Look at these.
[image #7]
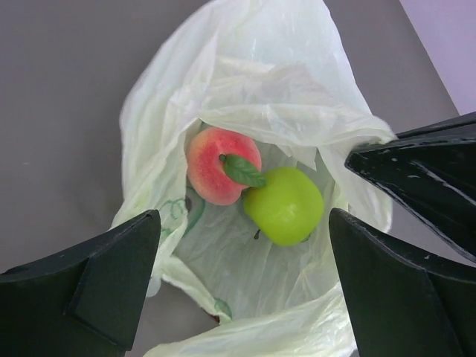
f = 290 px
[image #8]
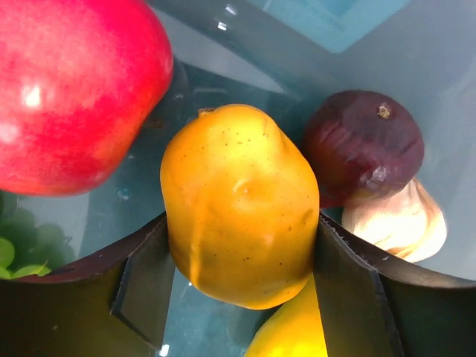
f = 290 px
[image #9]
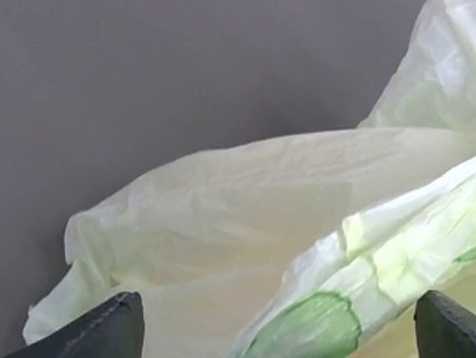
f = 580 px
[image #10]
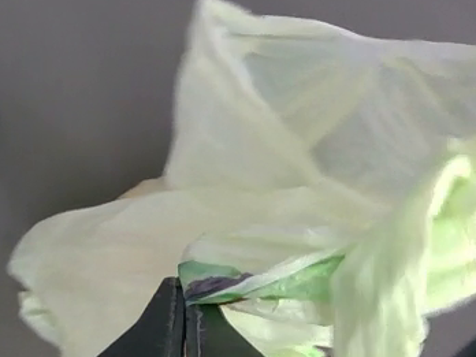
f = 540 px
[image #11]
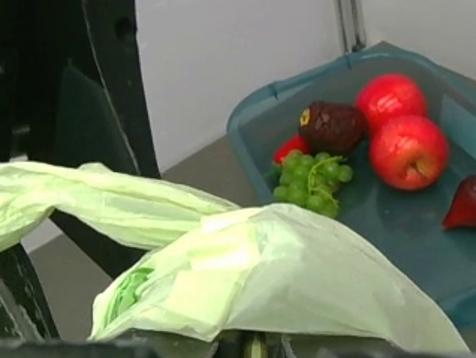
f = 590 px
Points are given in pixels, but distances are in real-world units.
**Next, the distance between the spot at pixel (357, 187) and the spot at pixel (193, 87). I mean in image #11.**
28.3 cm

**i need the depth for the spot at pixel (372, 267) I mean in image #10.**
13.1 cm

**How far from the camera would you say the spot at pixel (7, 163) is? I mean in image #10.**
40.0 cm

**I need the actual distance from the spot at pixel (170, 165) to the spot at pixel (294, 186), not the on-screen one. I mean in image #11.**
25.2 cm

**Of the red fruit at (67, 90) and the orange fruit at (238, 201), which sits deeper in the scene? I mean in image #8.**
the orange fruit

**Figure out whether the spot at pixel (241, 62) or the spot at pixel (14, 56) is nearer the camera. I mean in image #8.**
the spot at pixel (14, 56)

